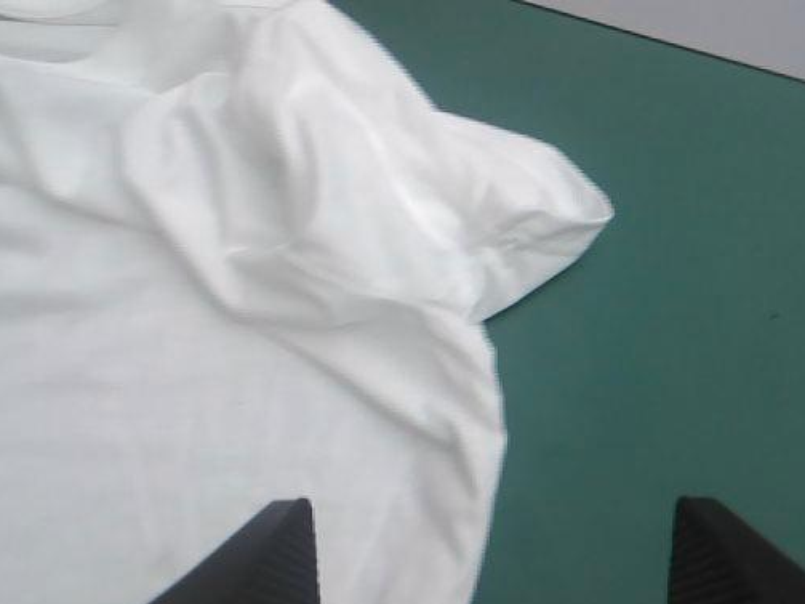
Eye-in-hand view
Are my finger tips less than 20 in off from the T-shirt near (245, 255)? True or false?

True.

